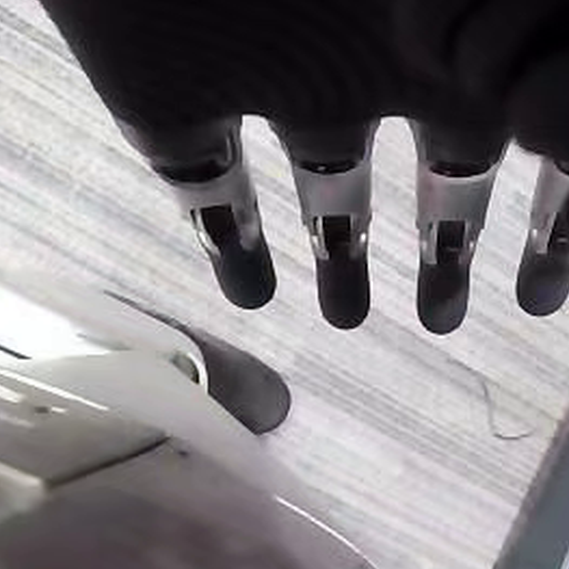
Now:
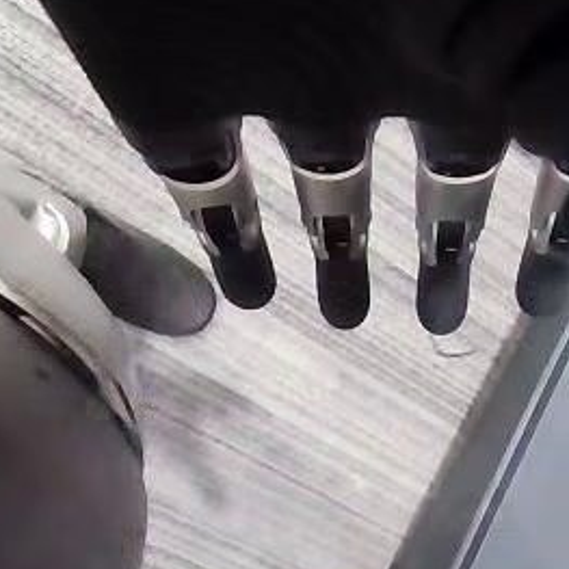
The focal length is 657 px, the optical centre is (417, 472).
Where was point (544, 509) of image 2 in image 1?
out of view
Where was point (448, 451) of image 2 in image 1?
[511, 530]
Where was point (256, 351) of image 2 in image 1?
[327, 445]
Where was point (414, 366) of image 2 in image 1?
[474, 450]
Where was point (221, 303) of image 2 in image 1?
[294, 402]
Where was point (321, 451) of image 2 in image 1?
[389, 536]
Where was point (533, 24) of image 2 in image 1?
on the gripper
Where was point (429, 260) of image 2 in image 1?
on the gripper
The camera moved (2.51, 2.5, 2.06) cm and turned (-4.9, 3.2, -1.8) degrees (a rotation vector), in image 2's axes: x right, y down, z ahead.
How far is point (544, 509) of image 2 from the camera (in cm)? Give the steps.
Match in image 1: out of view, so can't triangulate
Depth by eye ≈ 50.9 cm
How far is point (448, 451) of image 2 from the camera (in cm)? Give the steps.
Match in image 1: (511, 530)
Lens distortion: small
With the camera's turn undone = (511, 530) rotated by (4.9, -3.2, 1.8) degrees = (473, 476)
Shift in x = 473 - 448 = 25 px
Pixels from centre = 473 - 417 = 56 px
Depth = (focal length × move right - pixels from centre × move ahead) / shift = (657 × 2.51 - 56 × 2.06) / 25 = (1649.07 - 115.36) / 25 = 1533.71 / 25 = 61.3 cm
